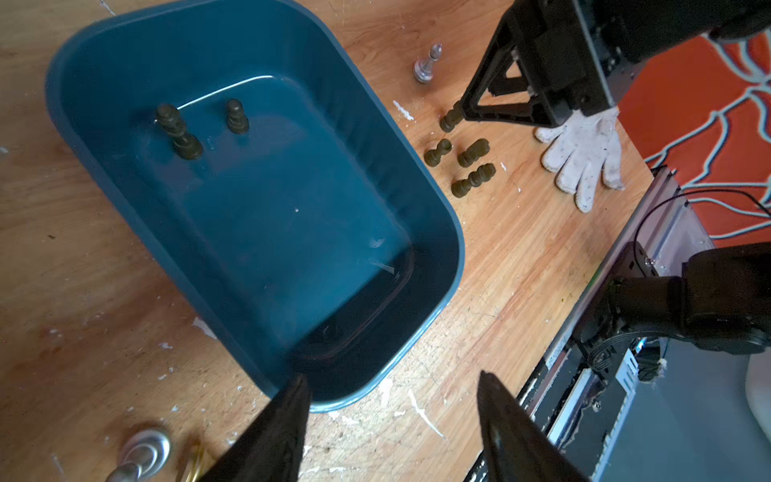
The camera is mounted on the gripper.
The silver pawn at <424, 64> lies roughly 30.2 centimetres from the fingertips.
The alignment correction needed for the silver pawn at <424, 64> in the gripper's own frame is 3.8 centimetres to the right and 10.9 centimetres up.
